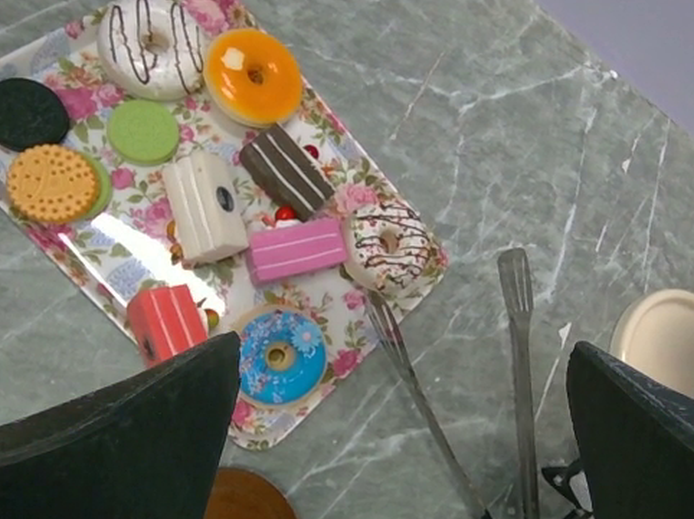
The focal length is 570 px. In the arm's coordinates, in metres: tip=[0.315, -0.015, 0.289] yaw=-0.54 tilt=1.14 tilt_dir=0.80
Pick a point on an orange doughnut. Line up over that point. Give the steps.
Orange doughnut: pixel (251, 74)
Spot straight below the gripper: (238, 378)
Gap right in the picture ≈ -0.014 m (as if seen from straight overhead; perspective puts the point's pixel right of the landing spot)
Gap up in the picture ≈ 0.214 m
Picture right, in the arm's axes = (cos(yaw), sin(yaw)) = (cos(-0.54), sin(-0.54)) = (0.858, -0.514)
Picture up, in the arm's axes = (-sin(yaw), cos(yaw)) = (0.514, 0.858)
Move = gap right × picture right + gap up × picture up = -0.014 × (0.858, -0.514) + 0.214 × (0.514, 0.858) = (0.098, 0.191) m
New position = tip + move = (0.315, -0.015) + (0.098, 0.191) = (0.413, 0.176) m
Distance to move = √(0.098² + 0.191²) = 0.215 m
Lined up already (within 0.02 m)? 0.215 ≥ 0.02, so no
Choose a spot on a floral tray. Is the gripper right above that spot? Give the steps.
Floral tray: pixel (114, 253)
Spot straight below the gripper: (238, 378)
Gap right in the picture ≈ -0.086 m
Gap up in the picture ≈ 0.077 m
Picture right, in the arm's axes = (cos(yaw), sin(yaw)) = (cos(-0.54), sin(-0.54)) = (0.858, -0.514)
Picture up, in the arm's axes = (-sin(yaw), cos(yaw)) = (0.514, 0.858)
Move = gap right × picture right + gap up × picture up = -0.086 × (0.858, -0.514) + 0.077 × (0.514, 0.858) = (-0.034, 0.110) m
New position = tip + move = (0.315, -0.015) + (-0.034, 0.110) = (0.281, 0.095) m
Distance to move = √((-0.034)² + 0.110²) = 0.115 m
Lined up (within 0.02 m)? 0.115 ≥ 0.02, so no
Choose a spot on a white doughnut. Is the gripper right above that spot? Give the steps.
White doughnut: pixel (153, 42)
Spot straight below the gripper: (238, 378)
Gap right in the picture ≈ -0.078 m
Gap up in the picture ≈ 0.216 m
Picture right, in the arm's axes = (cos(yaw), sin(yaw)) = (cos(-0.54), sin(-0.54)) = (0.858, -0.514)
Picture up, in the arm's axes = (-sin(yaw), cos(yaw)) = (0.514, 0.858)
Move = gap right × picture right + gap up × picture up = -0.078 × (0.858, -0.514) + 0.216 × (0.514, 0.858) = (0.044, 0.225) m
New position = tip + move = (0.315, -0.015) + (0.044, 0.225) = (0.359, 0.210) m
Distance to move = √(0.044² + 0.225²) = 0.229 m
Lined up (within 0.02 m)? 0.229 ≥ 0.02, so no
